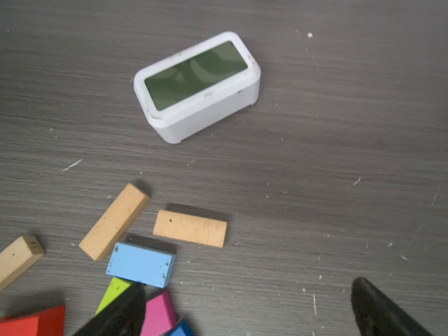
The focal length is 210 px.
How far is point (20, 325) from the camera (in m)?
0.189
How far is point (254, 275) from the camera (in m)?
0.223
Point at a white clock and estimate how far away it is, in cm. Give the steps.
Location: (202, 84)
Endpoints: (144, 113), (254, 59)
Size in pixels = sqrt((254 - 144)^2 + (113 - 59)^2) = 123 px
Physical size ≈ 13.1 cm
Depth = focal length * physical size / size in pixels = 210 * 13.1 / 123 = 22.4 cm
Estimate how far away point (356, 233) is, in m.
0.234
